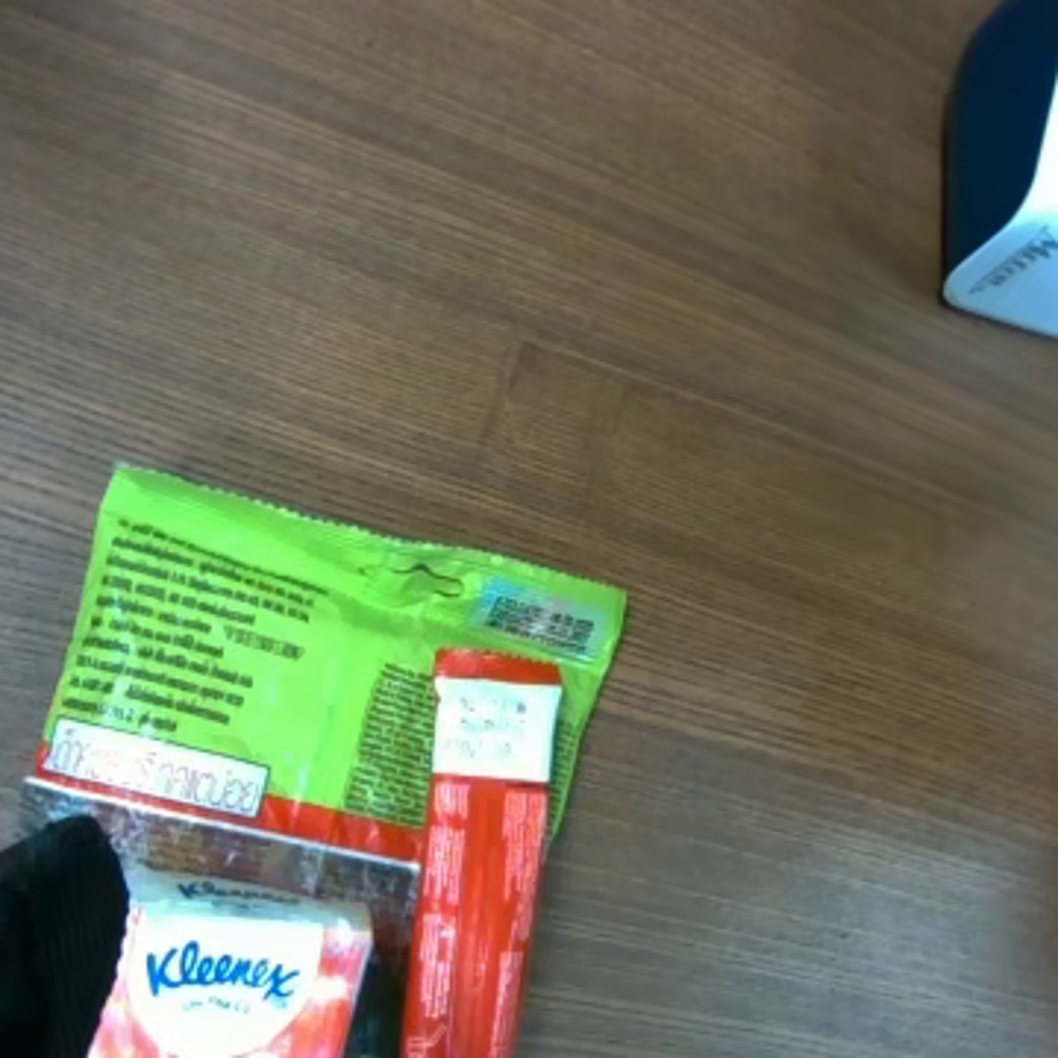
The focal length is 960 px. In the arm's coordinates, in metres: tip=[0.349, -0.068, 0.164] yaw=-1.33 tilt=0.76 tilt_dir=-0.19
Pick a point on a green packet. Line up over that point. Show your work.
Green packet: pixel (336, 662)
Going straight down, the gripper lands at: (364, 790)
Gap right in the image ~ -0.009 m
Gap up in the image ~ 0.031 m
Image right, in the arm's axes = (cos(yaw), sin(yaw)) = (cos(-1.33), sin(-1.33)) = (0.238, -0.971)
Image up, in the arm's axes = (-sin(yaw), cos(yaw)) = (0.971, 0.238)
Move = gap right * image right + gap up * image up = -0.009 * (0.238, -0.971) + 0.031 * (0.971, 0.238) = (0.028, 0.016) m
New position = tip + move = (0.349, -0.068) + (0.028, 0.016) = (0.377, -0.052) m
Length of the move = sqrt(0.028**2 + 0.016**2) = 0.032 m
Lined up before moving (within 0.02 m)? 0.032 >= 0.02, so no
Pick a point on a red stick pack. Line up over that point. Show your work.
Red stick pack: pixel (483, 853)
Going straight down, the gripper lands at: (364, 790)
Gap right in the image ~ 0.028 m
Gap up in the image ~ -0.015 m
Image right, in the arm's axes = (cos(yaw), sin(yaw)) = (cos(-1.33), sin(-1.33)) = (0.238, -0.971)
Image up, in the arm's axes = (-sin(yaw), cos(yaw)) = (0.971, 0.238)
Move = gap right * image right + gap up * image up = 0.028 * (0.238, -0.971) + (-0.015) * (0.971, 0.238) = (-0.008, -0.031) m
New position = tip + move = (0.349, -0.068) + (-0.008, -0.031) = (0.341, -0.099) m
Length of the move = sqrt((-0.008)**2 + (-0.031)**2) = 0.032 m
Lined up before moving (within 0.02 m)? 0.032 >= 0.02, so no
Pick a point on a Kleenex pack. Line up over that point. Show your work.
Kleenex pack: pixel (233, 985)
Going straight down, the gripper lands at: (364, 790)
Gap right in the image ~ -0.028 m
Gap up in the image ~ -0.036 m
Image right, in the arm's axes = (cos(yaw), sin(yaw)) = (cos(-1.33), sin(-1.33)) = (0.238, -0.971)
Image up, in the arm's axes = (-sin(yaw), cos(yaw)) = (0.971, 0.238)
Move = gap right * image right + gap up * image up = -0.028 * (0.238, -0.971) + (-0.036) * (0.971, 0.238) = (-0.042, 0.019) m
New position = tip + move = (0.349, -0.068) + (-0.042, 0.019) = (0.307, -0.049) m
Length of the move = sqrt((-0.042)**2 + 0.019**2) = 0.046 m
Lined up before moving (within 0.02 m)? 0.046 >= 0.02, so no
